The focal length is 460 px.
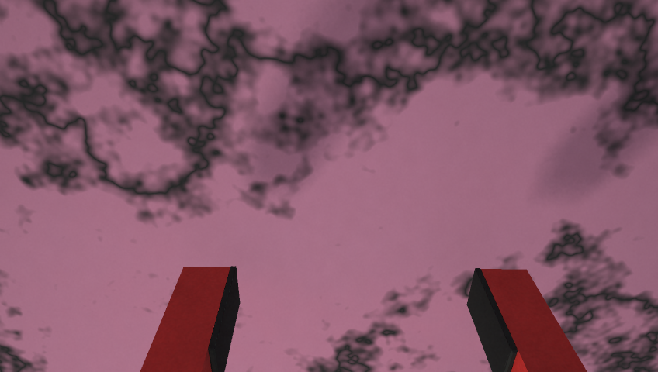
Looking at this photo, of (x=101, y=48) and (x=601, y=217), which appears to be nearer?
(x=101, y=48)

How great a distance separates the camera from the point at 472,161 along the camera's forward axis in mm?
128

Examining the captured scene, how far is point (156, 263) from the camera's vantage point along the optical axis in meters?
0.146

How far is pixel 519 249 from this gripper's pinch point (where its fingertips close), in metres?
0.055

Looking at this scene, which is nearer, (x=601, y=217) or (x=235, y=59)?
(x=235, y=59)

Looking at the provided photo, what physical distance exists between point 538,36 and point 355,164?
0.183ft

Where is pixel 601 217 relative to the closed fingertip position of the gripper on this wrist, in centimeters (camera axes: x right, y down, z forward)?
(7.5, -1.9, 0.6)

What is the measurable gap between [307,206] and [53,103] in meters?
0.073

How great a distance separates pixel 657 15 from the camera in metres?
0.109

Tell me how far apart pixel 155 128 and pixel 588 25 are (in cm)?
11.3

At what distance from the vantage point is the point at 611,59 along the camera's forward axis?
0.114 m

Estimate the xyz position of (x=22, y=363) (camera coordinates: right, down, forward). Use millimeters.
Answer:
(-114, 66, 169)

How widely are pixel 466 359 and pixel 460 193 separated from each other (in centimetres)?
7.3

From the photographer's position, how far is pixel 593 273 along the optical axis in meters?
0.149

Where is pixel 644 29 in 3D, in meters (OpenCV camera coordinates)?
(0.077, -0.038, 0.111)

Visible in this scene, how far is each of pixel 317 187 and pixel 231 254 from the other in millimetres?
37

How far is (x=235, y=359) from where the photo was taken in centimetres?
16.8

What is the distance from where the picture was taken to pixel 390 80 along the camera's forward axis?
11.7cm

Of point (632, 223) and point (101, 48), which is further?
point (632, 223)

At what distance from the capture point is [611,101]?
12.0cm

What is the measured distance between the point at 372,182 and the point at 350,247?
0.079ft

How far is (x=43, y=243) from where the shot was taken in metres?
0.142

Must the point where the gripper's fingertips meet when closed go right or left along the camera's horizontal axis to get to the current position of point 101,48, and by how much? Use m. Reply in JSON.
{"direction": "left", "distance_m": 0.064}

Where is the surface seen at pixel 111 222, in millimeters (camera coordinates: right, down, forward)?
(-66, 11, 138)
